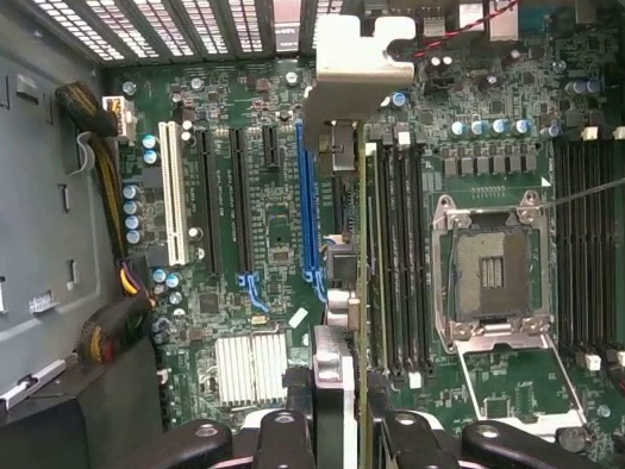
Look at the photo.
Determine whether the point at (338, 401) is positioned farther from the camera than the open CPU socket at (493, 264). (Y/N)
Answer:
N
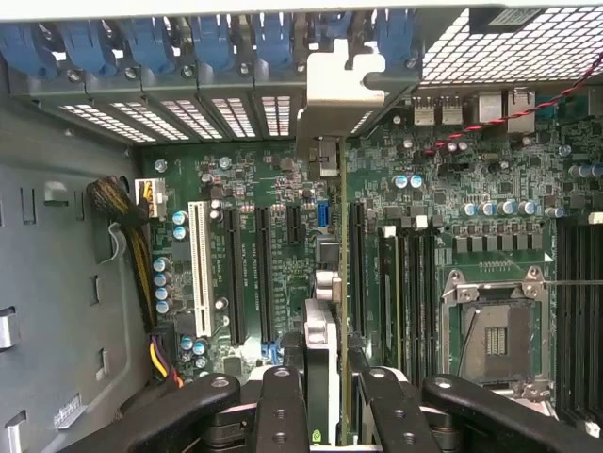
Determine whether the motherboard at (433, 236) is positioned farther from the camera than the gpu at (341, 283). (Y/N)
Answer:
Y
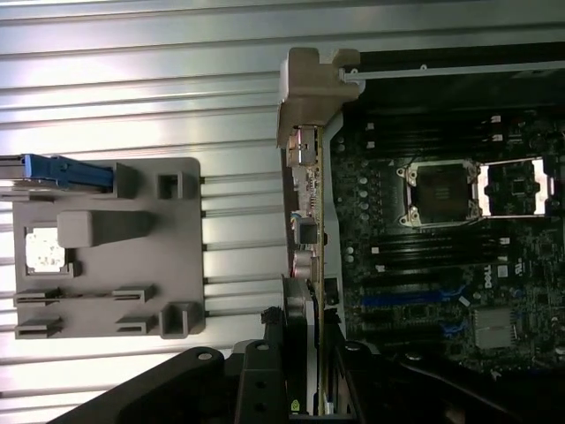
Determine whether the point at (300, 147) is positioned farther from the camera than the point at (538, 128). (Y/N)
Answer:
N
